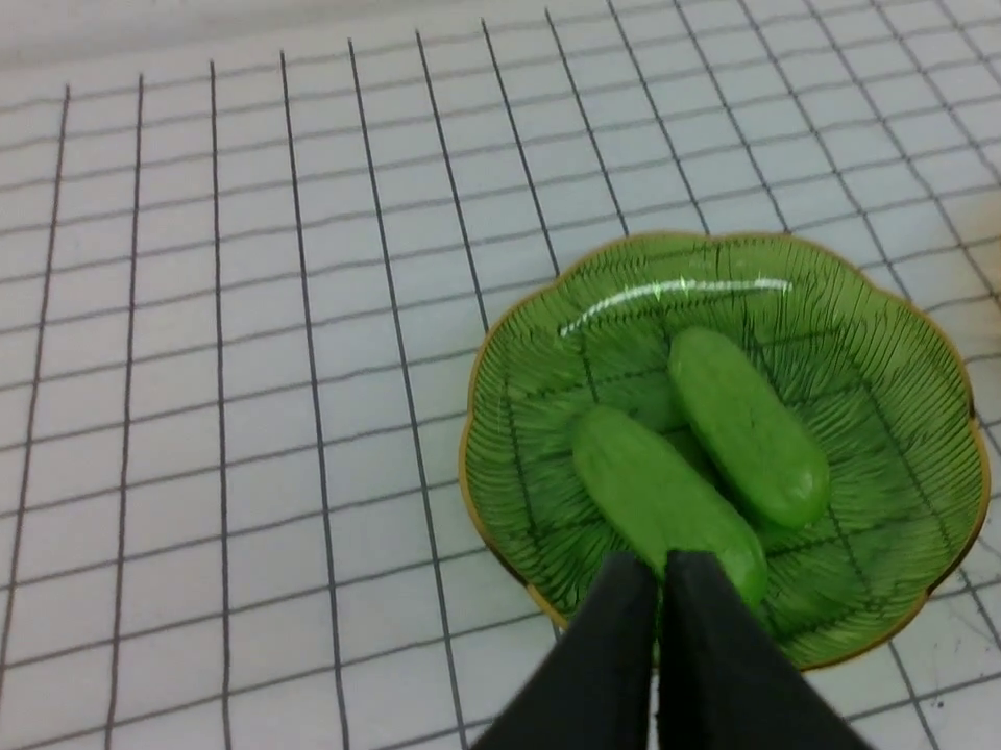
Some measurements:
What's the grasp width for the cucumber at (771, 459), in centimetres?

4.2 centimetres.

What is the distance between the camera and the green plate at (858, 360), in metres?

0.502 metres.

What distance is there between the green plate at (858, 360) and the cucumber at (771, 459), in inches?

4.3 inches.

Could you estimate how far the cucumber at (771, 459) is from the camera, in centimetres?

42.1 centimetres.

